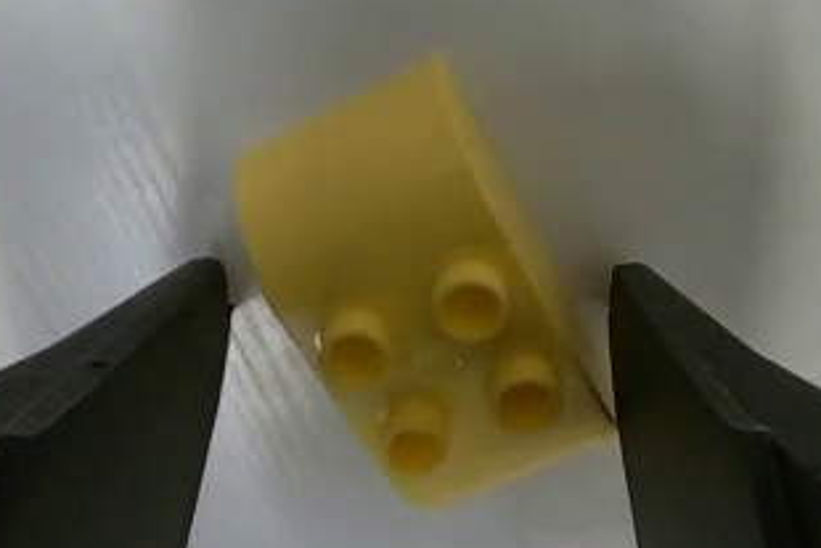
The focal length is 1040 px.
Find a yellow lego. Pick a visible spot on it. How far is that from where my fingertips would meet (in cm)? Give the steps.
Where the fingertips would meet: pixel (414, 285), depth: about 14.9 cm
Yellow lego: pixel (411, 279), depth: about 12.9 cm
Ahead = object depth - fingertip depth = 12.9 - 14.9 = -2.0 cm
Right of the fingertips: about 0.0 cm
Down from the fingertips: about -0.3 cm
Total distance = sqrt(ahead^2 + right^2 + down^2) = sqrt((-2.0)^2 + 0.0^2 + (-0.3)^2) = 2.0 cm
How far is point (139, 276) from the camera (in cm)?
14.9
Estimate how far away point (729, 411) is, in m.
0.090
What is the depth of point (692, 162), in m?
0.141
